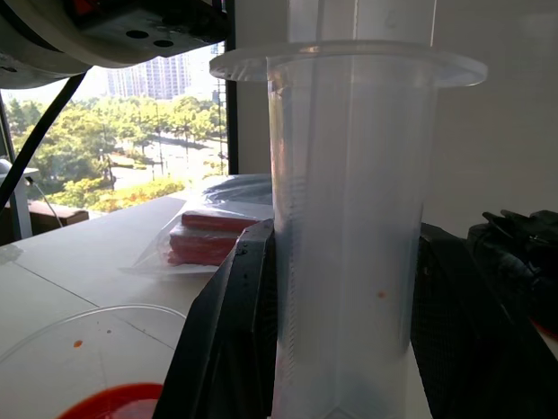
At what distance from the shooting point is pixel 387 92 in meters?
0.068

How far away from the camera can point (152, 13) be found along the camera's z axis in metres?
0.090

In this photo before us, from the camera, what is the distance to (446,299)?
65 mm

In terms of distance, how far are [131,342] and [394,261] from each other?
1.065 feet

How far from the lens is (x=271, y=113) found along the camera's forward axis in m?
0.077

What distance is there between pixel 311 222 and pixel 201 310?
0.028 m

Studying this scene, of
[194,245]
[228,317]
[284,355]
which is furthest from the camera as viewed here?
[194,245]

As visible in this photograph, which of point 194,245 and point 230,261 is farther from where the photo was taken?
point 194,245

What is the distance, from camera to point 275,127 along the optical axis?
76 millimetres

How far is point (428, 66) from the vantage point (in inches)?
2.69

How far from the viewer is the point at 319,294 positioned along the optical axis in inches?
3.06

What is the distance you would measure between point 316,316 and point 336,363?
0.040 ft

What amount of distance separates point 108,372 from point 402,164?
316 millimetres

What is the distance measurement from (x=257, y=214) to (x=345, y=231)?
404 millimetres

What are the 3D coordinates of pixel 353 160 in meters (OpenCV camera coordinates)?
(0.015, -0.010, 0.071)

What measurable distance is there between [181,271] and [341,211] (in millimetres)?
391

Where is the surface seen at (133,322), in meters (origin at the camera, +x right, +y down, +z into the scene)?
(-0.149, 0.116, 0.362)

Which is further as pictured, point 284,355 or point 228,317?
point 284,355

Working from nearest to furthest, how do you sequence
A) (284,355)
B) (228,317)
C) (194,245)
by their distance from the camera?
(228,317) < (284,355) < (194,245)

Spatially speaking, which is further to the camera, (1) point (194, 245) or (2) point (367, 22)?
(1) point (194, 245)

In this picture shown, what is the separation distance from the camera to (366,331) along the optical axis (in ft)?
0.256

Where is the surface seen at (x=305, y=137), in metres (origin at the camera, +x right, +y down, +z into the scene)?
(0.005, -0.015, 0.072)

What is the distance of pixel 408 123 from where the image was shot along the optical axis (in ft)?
0.231
